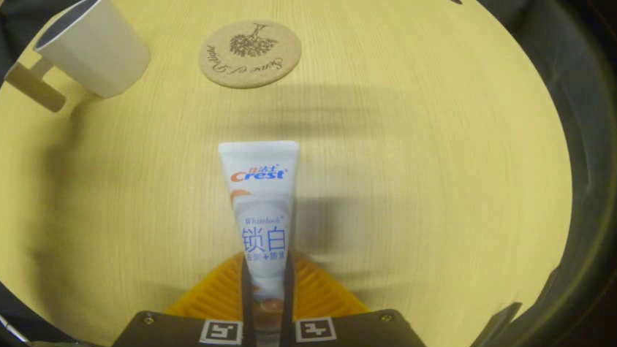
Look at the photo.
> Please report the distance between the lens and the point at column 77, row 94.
15.4 centimeters
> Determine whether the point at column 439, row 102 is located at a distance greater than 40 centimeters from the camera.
No
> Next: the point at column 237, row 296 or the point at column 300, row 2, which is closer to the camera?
The point at column 237, row 296
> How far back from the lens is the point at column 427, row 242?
15.1 centimeters
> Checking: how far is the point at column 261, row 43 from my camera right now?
17.7 centimeters
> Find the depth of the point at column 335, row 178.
15.7 centimeters
